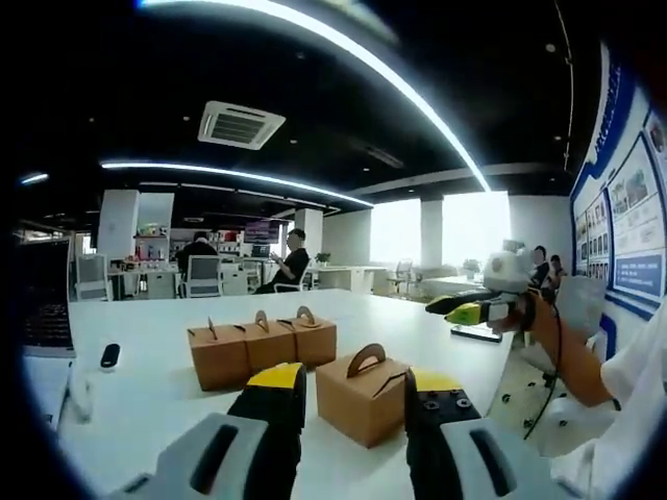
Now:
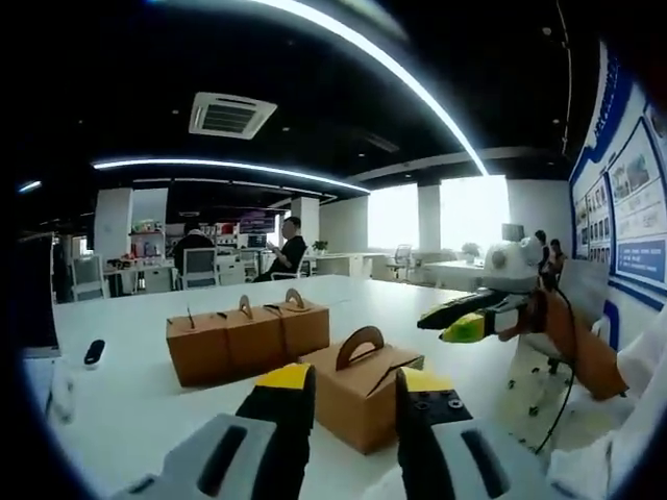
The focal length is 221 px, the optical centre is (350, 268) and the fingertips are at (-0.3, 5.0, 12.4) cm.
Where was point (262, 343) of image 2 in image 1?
[277, 355]
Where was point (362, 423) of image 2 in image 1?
[367, 421]
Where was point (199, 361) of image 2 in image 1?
[221, 369]
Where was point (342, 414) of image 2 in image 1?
[350, 414]
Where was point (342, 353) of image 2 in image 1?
[352, 365]
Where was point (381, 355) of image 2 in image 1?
[383, 367]
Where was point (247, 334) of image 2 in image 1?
[264, 347]
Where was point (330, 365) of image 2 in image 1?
[342, 374]
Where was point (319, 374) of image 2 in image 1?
[329, 380]
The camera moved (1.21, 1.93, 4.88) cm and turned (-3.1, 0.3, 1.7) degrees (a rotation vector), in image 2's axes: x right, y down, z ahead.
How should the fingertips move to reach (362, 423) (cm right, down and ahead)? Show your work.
Match in image 1: (367, 421)
Lens distortion: too large to triangulate
Estimated depth ≈ 15.6 cm
Right of the camera ≈ 1.0 cm
Down from the camera ≈ 13.3 cm
From the fingertips = (right, down, depth) - fingertips = (1.0, 13.3, 15.6) - (-0.3, 5.0, 12.4) = (1.3, 8.3, 3.2) cm
Is that point where the fingertips would close? no
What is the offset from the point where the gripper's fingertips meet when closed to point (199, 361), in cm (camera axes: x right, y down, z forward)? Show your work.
Match in image 1: (221, 369)
Lens distortion: too large to triangulate
Estimated depth ≈ 24.3 cm
Right of the camera ≈ -21.8 cm
Down from the camera ≈ 13.5 cm
From the fingertips = (right, down, depth) - fingertips = (-21.8, 13.5, 24.3) - (-0.3, 5.0, 12.4) = (-21.5, 8.5, 11.9) cm
Is that point where the fingertips would close? no
